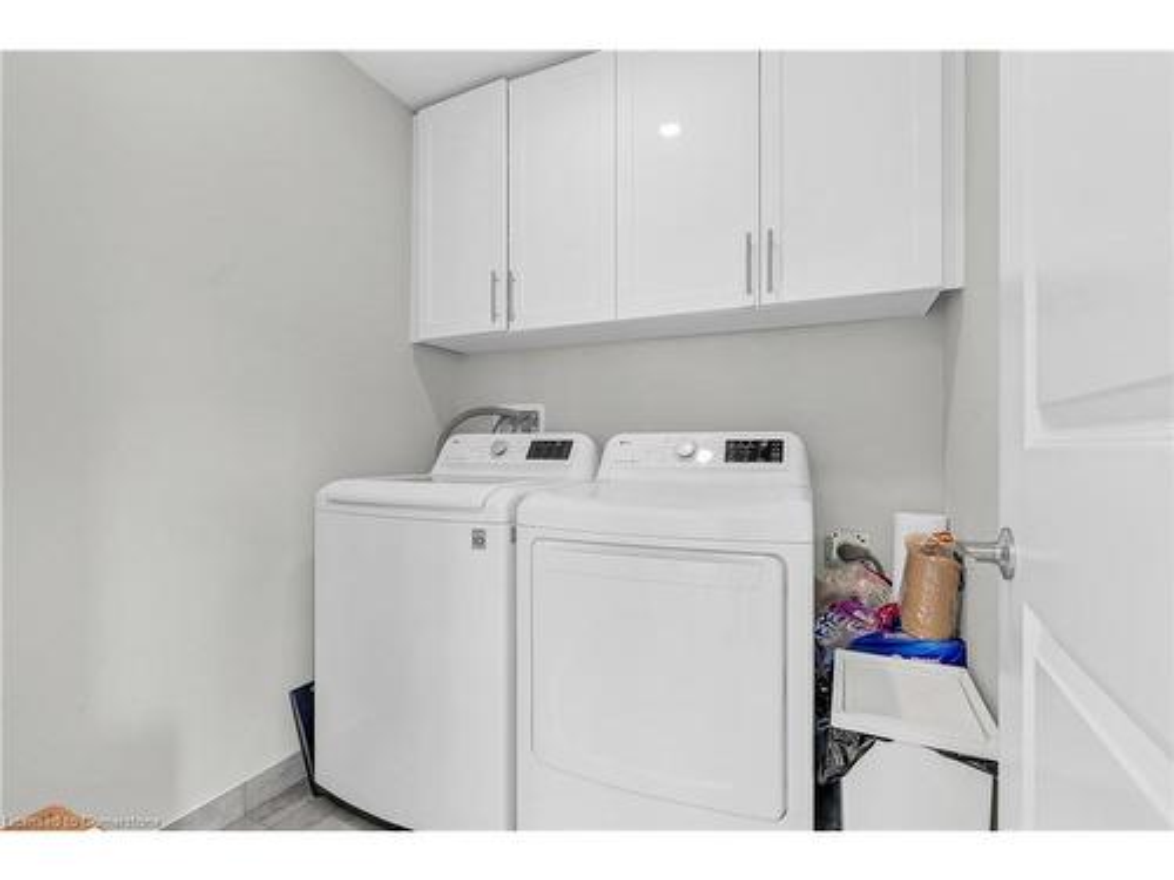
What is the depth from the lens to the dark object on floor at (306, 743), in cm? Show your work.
Edges: (307, 681), (313, 794)
Real span across the line of sight: about 34.6 cm
Span in pixels = sqrt((313 - 307)^2 + (794 - 681)^2) = 113 px
Focal length: about 560 px
Depth = focal length * real span / span in pixels = 560 * 34.6 / 113 = 171.5 cm
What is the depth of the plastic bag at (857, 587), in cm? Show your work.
Edges: (816, 583), (890, 585)
Real span across the line of sight: about 23.0 cm
Span in pixels = sqrt((890 - 816)^2 + (585 - 583)^2) = 74 px
Depth = focal length * real span / span in pixels = 560 * 23.0 / 74 = 174.1 cm
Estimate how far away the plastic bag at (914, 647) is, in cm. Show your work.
Edges: (848, 646), (967, 658)
Real span across the line of sight: about 30.2 cm
Span in pixels = sqrt((967 - 848)^2 + (658 - 646)^2) = 120 px
Depth = focal length * real span / span in pixels = 560 * 30.2 / 120 = 140.9 cm
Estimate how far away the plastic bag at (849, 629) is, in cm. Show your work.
Edges: (816, 647), (896, 605)
Real span across the line of sight: about 25.1 cm
Span in pixels = sqrt((896 - 816)^2 + (647 - 605)^2) = 90 px
Depth = focal length * real span / span in pixels = 560 * 25.1 / 90 = 156.2 cm
